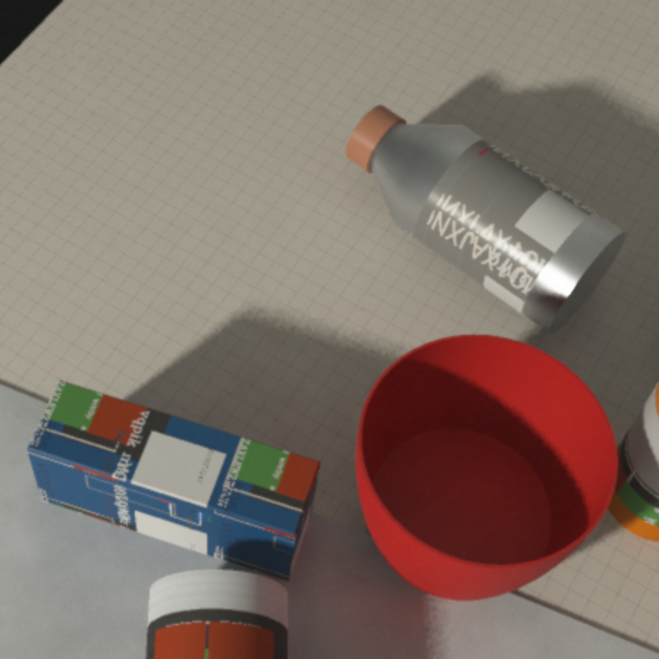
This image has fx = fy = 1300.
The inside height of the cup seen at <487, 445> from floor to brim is 0.062 m.
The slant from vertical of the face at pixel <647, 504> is 0°.
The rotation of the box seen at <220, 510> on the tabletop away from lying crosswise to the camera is 17°.
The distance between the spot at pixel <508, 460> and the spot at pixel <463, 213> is 0.111 m.
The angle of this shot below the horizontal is 59°.
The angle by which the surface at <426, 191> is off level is 49°.
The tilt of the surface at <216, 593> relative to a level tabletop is 2°.
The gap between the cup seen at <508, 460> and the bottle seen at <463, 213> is 0.048 m.
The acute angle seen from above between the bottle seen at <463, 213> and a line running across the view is 40°.
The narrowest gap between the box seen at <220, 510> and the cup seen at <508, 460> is 0.014 m.
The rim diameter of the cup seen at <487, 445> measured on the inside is 0.095 m.
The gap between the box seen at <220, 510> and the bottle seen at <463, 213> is 0.130 m.
